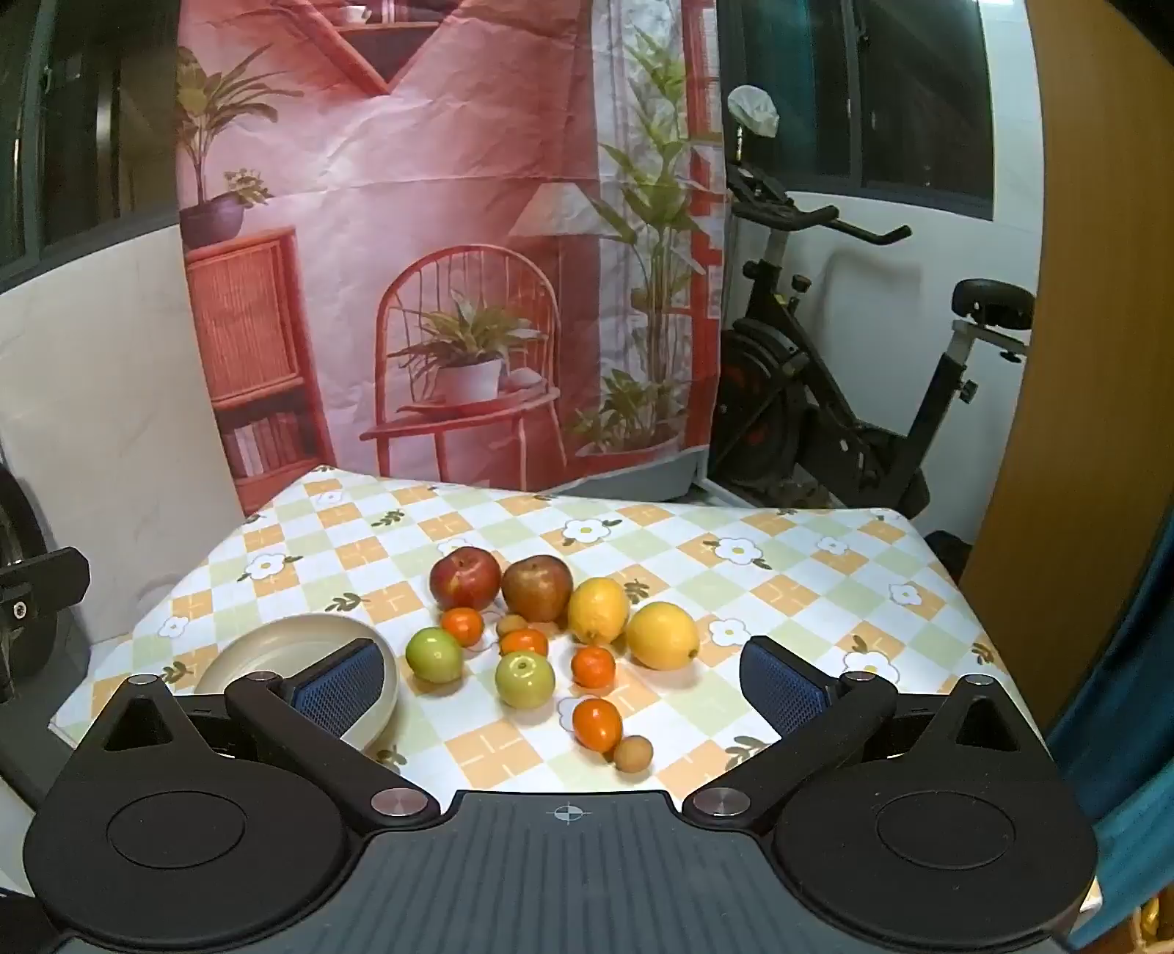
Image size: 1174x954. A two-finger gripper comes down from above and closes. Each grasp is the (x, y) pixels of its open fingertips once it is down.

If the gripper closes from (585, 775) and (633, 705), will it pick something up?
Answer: Yes

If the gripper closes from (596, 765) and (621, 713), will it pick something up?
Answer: Yes

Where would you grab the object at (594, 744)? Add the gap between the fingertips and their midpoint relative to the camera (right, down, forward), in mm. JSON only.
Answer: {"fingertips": [[588, 782], [633, 704]], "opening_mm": 80, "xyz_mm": [37, 168, 379]}

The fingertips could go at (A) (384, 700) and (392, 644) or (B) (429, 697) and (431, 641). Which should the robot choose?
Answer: B

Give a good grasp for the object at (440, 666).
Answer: [[396, 658], [484, 666]]

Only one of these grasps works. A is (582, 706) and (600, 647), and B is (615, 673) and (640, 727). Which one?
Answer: A

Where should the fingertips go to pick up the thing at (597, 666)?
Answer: [[561, 675], [627, 676]]

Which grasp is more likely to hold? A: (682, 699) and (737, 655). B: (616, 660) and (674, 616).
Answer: B

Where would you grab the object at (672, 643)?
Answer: [[652, 678], [704, 635]]

